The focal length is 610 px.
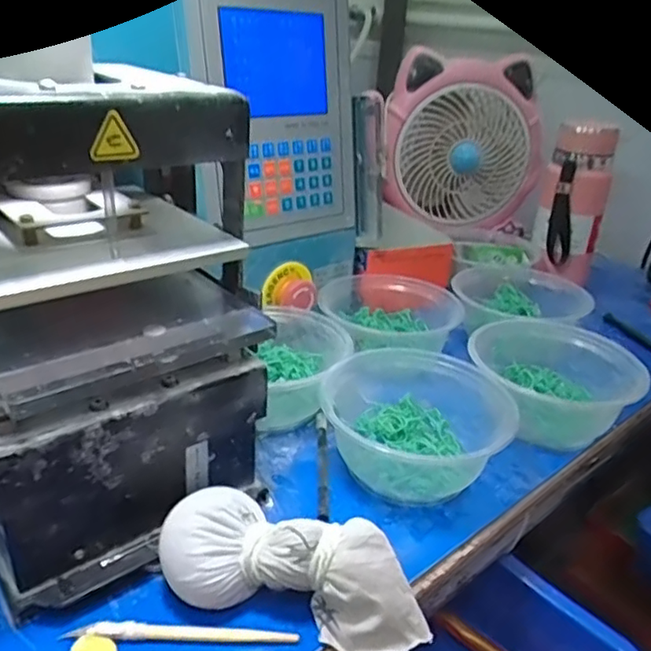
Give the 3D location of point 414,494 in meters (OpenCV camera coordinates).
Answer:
(0.060, 0.114, 0.406)

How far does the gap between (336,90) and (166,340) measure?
0.345 meters

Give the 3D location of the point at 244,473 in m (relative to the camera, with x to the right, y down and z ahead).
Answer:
(-0.052, 0.096, 0.394)

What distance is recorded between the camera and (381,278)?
2.036 feet

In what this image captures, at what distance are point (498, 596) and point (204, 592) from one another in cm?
27.0

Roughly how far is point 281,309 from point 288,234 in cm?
6.9

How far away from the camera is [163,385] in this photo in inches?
13.22

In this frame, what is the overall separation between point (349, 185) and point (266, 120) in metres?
0.113

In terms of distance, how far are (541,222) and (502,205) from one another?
0.367 ft

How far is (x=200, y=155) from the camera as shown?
29.5cm

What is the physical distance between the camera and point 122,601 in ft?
1.100

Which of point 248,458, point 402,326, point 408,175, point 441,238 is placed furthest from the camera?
point 408,175

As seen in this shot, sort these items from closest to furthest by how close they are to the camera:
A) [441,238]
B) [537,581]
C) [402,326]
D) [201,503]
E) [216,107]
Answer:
[216,107] < [201,503] < [537,581] < [402,326] < [441,238]

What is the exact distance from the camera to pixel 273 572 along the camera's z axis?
319 millimetres

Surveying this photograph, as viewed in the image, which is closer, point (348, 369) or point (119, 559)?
point (119, 559)

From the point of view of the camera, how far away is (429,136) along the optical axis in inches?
31.41

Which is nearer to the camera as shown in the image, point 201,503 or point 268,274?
point 201,503

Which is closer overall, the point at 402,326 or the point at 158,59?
the point at 158,59

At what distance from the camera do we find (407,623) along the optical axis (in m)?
0.325

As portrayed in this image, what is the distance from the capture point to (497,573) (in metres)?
0.468

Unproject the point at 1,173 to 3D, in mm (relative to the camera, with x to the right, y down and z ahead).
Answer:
(-129, -61, 242)

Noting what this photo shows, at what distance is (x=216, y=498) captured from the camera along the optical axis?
0.343 m
